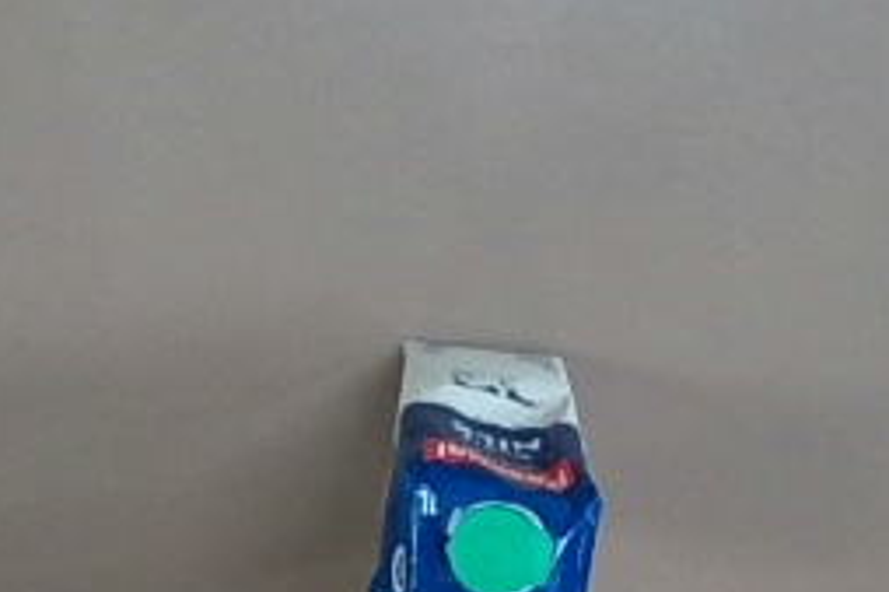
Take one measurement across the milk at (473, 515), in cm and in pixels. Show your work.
Actual span ≈ 7.4 cm
Edges: (387, 506), (596, 529)
Apparent span = √((596 - 387)² + (529 - 506)²) = 210 px
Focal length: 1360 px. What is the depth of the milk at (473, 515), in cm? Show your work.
Depth = focal length × actual span / apparent span = 1360 × 7.4 / 210 = 47.9 cm
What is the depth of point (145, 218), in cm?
62.3
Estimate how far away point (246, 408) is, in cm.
64.8
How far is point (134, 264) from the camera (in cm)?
62.8
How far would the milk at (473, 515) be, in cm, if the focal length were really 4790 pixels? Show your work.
Depth = focal length × actual span / apparent span = 4790 × 7.4 / 210 = 168.8 cm
